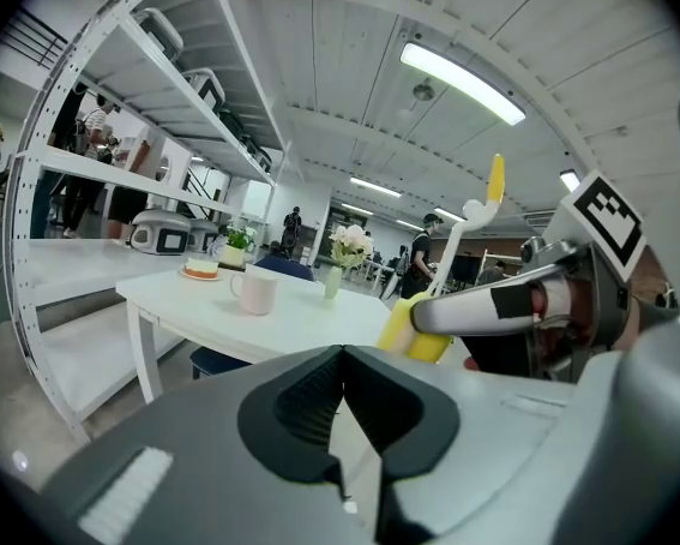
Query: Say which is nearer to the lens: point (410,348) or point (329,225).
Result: point (410,348)
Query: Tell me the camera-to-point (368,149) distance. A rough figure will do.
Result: approximately 9 ft
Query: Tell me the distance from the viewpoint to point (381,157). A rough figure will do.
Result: approximately 10 ft
